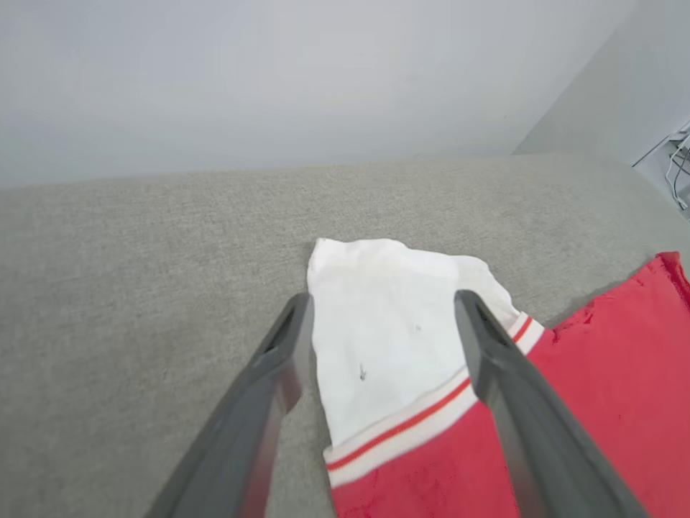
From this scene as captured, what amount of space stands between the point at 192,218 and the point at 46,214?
79mm

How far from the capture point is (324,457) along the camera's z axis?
185 mm

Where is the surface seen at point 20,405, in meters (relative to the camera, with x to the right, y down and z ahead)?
(-0.150, 0.068, 0.176)

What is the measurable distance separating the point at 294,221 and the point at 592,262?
0.289 m

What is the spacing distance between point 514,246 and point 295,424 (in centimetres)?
23.7

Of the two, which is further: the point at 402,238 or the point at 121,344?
the point at 402,238

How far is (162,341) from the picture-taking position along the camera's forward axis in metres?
0.205

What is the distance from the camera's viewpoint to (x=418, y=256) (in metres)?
0.267

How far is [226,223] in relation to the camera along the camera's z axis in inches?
10.17

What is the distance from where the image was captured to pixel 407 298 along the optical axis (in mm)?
248

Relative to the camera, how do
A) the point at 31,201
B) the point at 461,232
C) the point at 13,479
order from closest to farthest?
the point at 13,479, the point at 31,201, the point at 461,232

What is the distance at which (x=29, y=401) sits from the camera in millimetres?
178

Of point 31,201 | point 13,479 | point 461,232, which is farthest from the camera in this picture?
point 461,232

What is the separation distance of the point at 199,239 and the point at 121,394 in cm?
10.2

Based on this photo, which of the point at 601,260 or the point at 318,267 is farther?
the point at 601,260

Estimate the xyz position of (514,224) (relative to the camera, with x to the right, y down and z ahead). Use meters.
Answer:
(0.164, -0.033, 0.326)

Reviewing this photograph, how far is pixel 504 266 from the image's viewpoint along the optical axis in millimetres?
292

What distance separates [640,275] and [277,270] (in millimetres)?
354

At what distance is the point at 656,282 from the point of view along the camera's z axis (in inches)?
12.91

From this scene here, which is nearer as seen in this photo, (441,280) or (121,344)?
(121,344)

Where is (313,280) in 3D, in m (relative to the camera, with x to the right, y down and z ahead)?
(-0.020, 0.014, 0.242)

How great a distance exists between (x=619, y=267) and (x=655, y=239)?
0.384 feet

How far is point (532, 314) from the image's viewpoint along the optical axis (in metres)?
0.266
